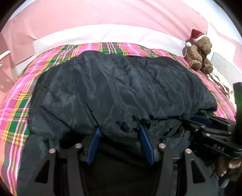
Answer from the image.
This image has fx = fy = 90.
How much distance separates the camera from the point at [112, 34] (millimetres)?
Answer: 545 millimetres
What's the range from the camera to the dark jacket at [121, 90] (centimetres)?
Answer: 13.0 centimetres
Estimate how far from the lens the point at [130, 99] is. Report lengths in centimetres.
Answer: 12.5 centimetres
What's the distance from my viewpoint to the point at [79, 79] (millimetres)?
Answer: 129 millimetres
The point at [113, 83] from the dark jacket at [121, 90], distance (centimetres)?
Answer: 1.7 centimetres
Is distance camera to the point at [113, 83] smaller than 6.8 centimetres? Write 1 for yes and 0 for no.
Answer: 0
